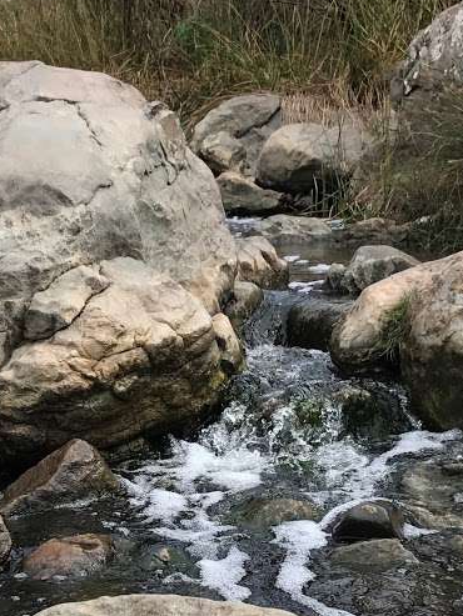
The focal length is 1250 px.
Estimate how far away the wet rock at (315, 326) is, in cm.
591.8
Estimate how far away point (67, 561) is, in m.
3.889
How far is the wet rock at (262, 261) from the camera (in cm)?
687.5
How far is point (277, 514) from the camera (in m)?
4.219
